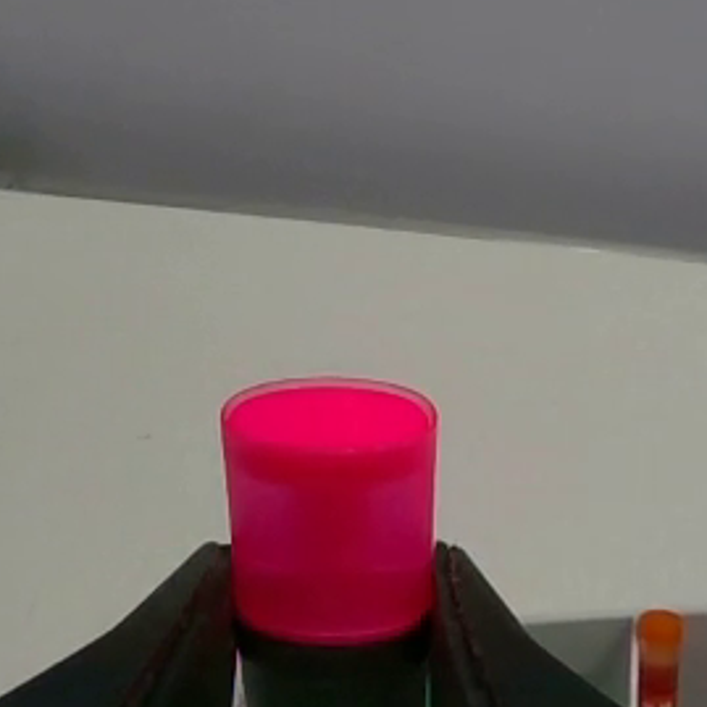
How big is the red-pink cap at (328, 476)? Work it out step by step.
True size ≈ 3.5 cm
Endpoints: (328, 379), (328, 642)
Size in pixels = 642 - 379 = 263 px
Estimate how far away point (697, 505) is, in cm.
39.7
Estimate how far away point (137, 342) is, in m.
0.446
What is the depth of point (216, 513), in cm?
39.4
